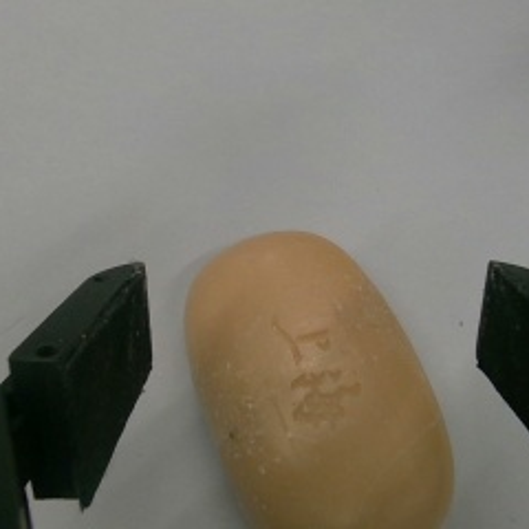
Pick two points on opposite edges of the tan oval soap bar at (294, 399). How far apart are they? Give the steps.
Actual size ≈ 5.4 cm
Edges: (213, 428), (415, 357)
Apparent size = sqrt((415 - 213)^2 + (428 - 357)^2) = 214 px
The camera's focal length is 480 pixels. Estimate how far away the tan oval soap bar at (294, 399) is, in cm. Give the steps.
Depth = focal length * actual size / apparent size = 480 * 5.4 / 214 = 12.1 cm
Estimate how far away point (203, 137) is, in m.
0.187
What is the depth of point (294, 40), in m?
0.214
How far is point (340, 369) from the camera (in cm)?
11.7
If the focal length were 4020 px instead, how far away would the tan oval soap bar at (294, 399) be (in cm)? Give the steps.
Depth = focal length * actual size / apparent size = 4020 * 5.4 / 214 = 101.4 cm
